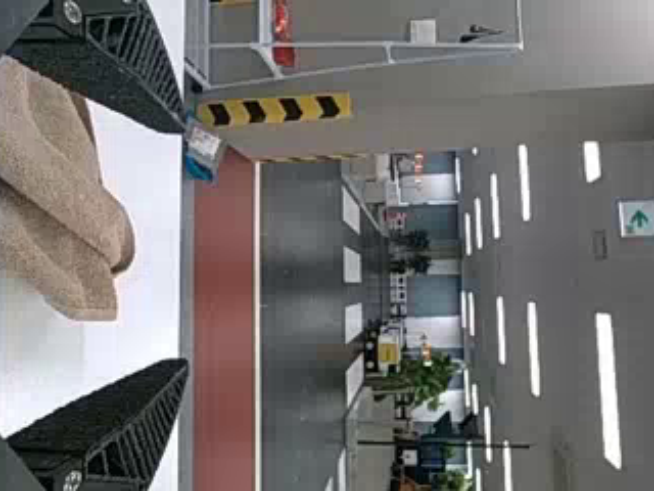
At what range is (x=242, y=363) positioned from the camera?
3.041m

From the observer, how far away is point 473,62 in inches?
80.36

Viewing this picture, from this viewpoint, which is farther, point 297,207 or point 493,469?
point 493,469

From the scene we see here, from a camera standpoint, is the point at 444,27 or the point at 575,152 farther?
the point at 575,152

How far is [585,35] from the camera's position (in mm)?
1943

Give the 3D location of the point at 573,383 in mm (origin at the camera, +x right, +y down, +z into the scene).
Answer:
(2597, 1456, 4453)

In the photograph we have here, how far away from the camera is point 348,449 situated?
6.268 metres

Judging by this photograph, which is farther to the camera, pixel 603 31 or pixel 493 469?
pixel 493 469

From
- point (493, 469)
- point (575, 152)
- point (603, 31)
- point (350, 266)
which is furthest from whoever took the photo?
point (493, 469)

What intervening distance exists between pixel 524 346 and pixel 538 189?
2.498 meters

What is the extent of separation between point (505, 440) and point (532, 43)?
7.956 meters

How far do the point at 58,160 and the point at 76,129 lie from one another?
55mm

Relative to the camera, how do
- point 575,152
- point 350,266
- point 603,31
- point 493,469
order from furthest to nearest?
1. point 493,469
2. point 350,266
3. point 575,152
4. point 603,31

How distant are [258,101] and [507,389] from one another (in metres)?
7.450

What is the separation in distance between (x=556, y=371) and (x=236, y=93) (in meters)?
4.752

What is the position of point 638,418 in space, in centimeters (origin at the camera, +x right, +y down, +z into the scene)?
(231.9, 128.8, 309.3)

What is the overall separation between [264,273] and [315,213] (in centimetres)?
186.0

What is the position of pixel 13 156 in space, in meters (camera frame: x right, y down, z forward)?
(-0.179, -0.051, 0.269)

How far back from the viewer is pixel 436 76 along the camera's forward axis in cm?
207.7

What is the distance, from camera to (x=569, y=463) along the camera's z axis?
465.1cm

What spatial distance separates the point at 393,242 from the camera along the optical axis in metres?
13.687

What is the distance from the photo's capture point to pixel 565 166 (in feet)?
14.892

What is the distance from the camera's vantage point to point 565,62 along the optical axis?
1952 mm
